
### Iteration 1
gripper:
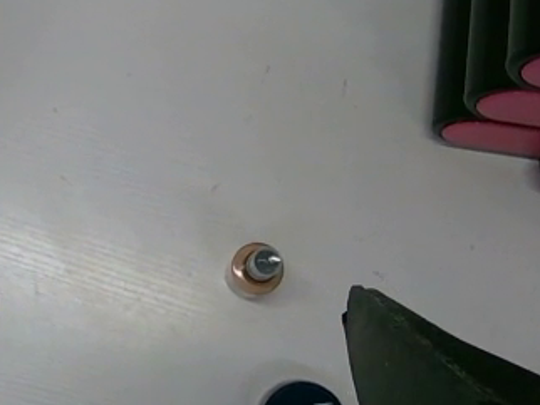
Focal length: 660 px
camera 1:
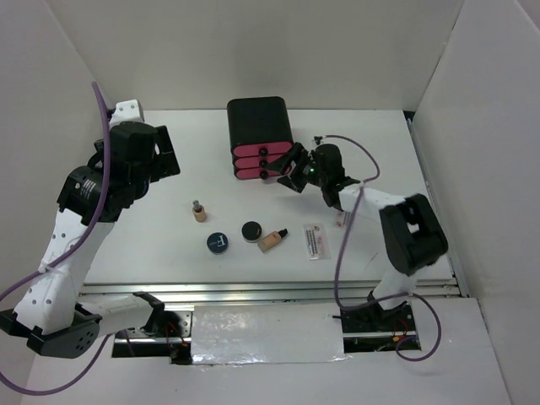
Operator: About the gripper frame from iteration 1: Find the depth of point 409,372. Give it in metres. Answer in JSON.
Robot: {"result_m": 0.109}
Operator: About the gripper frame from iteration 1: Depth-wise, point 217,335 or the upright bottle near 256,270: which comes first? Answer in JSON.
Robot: {"result": "upright bottle near 256,270"}

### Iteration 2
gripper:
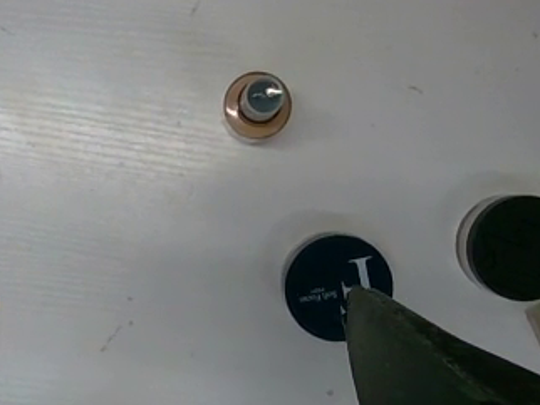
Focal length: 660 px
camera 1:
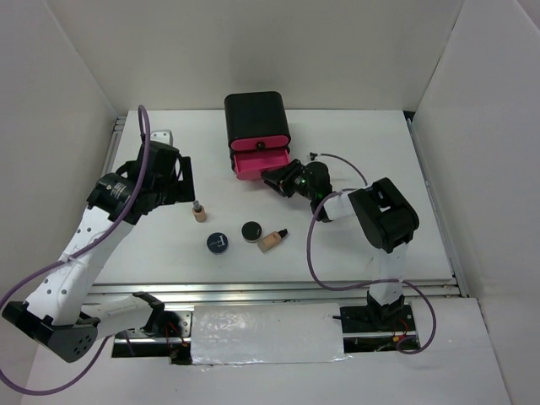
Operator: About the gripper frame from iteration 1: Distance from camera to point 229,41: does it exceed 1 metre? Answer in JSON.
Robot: {"result": false}
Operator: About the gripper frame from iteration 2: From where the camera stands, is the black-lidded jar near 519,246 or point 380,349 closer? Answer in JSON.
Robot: {"result": "point 380,349"}
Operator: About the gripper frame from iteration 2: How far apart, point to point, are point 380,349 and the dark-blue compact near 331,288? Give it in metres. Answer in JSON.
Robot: {"result_m": 0.263}
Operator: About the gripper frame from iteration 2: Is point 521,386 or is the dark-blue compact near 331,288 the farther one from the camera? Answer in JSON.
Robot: {"result": "dark-blue compact near 331,288"}
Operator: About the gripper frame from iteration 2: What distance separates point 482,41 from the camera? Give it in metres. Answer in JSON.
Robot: {"result_m": 0.415}
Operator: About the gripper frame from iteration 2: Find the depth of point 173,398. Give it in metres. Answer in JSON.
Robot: {"result_m": 0.408}
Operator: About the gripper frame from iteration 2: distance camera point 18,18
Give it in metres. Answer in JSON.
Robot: {"result_m": 0.391}
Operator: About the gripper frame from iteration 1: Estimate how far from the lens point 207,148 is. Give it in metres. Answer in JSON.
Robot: {"result_m": 0.520}
